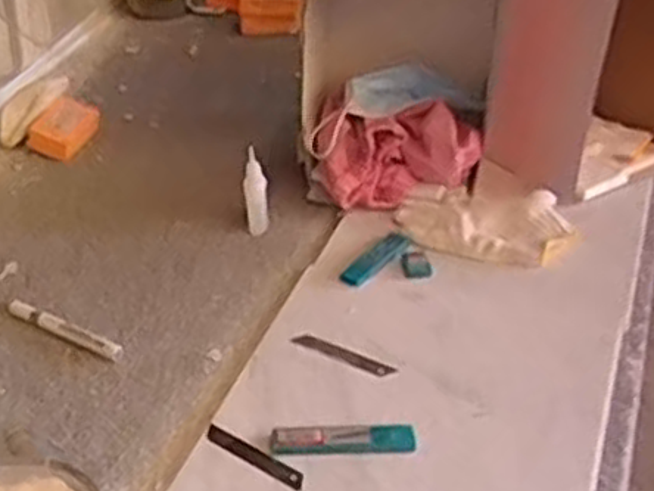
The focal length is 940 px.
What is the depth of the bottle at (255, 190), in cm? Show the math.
Edge pixels: (253, 145), (256, 236)
Physical size ≈ 9.8 cm
Size in the image = √((256 - 253)² + (236 - 145)²) = 91 px
Distance = focal length × physical size / size in the image = 940 × 9.8 / 91 = 101.2 cm
